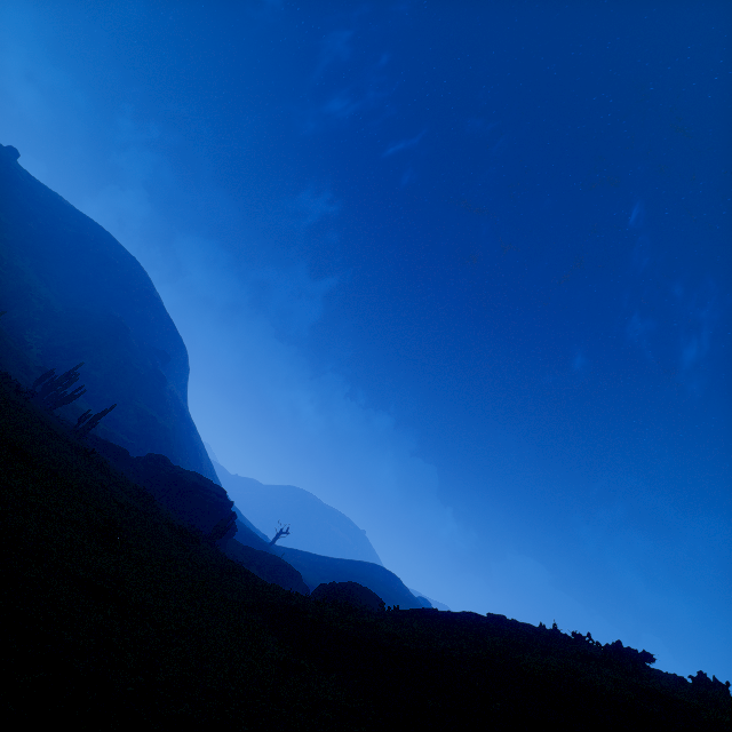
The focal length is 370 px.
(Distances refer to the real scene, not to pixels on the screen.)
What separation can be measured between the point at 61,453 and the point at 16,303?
7380 cm

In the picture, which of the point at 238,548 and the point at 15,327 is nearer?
the point at 238,548

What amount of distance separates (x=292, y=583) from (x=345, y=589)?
24.1 m

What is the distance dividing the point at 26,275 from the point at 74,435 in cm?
6451

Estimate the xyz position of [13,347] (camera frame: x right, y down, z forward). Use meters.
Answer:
(-47.48, -2.54, 49.25)

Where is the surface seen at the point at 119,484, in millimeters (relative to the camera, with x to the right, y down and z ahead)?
(-12711, 6105, 18875)

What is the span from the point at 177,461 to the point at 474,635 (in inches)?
3137

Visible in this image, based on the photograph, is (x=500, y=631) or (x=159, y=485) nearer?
(x=500, y=631)

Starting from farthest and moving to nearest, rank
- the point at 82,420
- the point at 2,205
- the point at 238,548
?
the point at 2,205 → the point at 238,548 → the point at 82,420

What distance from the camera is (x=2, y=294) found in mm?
63562

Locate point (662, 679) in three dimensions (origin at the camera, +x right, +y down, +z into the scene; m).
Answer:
(8.74, 9.24, 10.77)

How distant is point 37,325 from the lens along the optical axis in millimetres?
66938

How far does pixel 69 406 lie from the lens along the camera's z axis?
52438 millimetres

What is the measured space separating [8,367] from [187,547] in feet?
161

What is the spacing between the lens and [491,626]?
523 inches

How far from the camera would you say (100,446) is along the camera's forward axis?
126ft

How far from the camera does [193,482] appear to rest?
42281 millimetres

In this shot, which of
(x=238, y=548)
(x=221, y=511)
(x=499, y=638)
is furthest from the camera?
(x=238, y=548)

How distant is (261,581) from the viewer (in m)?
14.6

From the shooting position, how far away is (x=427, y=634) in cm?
1218

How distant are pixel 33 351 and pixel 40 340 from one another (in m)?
5.24

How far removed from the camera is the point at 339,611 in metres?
12.2

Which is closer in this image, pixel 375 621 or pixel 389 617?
pixel 375 621
